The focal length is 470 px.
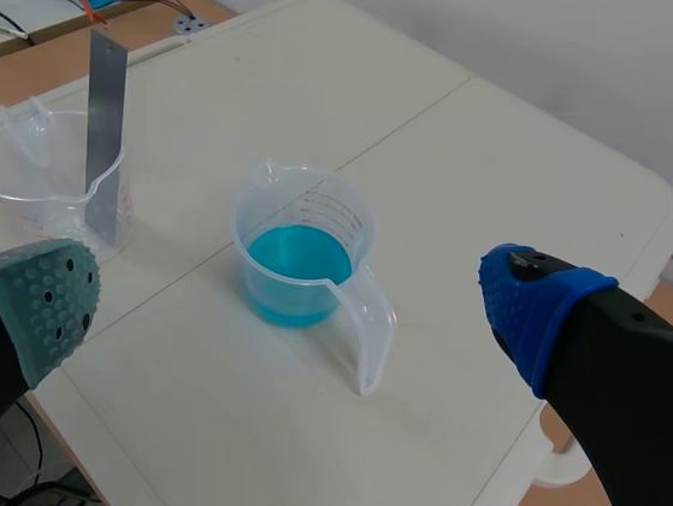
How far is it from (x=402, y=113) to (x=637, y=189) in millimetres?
252

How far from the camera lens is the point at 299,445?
0.997 ft

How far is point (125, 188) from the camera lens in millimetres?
337

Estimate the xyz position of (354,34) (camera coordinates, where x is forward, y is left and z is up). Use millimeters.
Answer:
(585, -23, 274)

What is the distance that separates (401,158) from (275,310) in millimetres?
217

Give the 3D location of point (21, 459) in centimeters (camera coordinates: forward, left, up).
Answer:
(106.4, 72.2, -47.3)

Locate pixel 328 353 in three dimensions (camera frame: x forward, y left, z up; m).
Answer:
(0.342, 0.006, -0.073)

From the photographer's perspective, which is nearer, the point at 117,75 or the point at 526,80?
the point at 117,75

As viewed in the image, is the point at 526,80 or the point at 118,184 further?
the point at 526,80

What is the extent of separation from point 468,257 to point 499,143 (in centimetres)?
15.8

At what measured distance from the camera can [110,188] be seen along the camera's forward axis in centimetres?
31.4

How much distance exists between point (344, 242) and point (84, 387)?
204 millimetres

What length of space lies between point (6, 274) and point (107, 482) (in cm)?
25.2

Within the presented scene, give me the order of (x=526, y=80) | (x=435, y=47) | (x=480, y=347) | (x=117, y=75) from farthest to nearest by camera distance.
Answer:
(x=435, y=47)
(x=526, y=80)
(x=480, y=347)
(x=117, y=75)

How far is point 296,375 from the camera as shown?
0.33m

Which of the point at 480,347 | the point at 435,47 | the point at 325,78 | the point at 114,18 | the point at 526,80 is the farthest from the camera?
the point at 114,18

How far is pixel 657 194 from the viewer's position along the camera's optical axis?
1.560 feet

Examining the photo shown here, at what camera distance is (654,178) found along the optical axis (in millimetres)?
491

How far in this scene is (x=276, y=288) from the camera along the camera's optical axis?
301mm

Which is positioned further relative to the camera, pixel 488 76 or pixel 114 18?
pixel 114 18

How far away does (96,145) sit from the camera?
332 millimetres

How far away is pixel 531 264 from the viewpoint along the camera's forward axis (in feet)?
0.32

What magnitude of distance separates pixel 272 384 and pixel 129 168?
241mm
